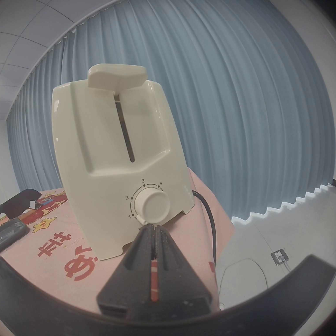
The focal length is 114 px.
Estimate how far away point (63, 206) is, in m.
0.241
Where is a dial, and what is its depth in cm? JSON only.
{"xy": [150, 205], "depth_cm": 8.5}
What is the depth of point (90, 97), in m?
0.076
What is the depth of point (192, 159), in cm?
84.8
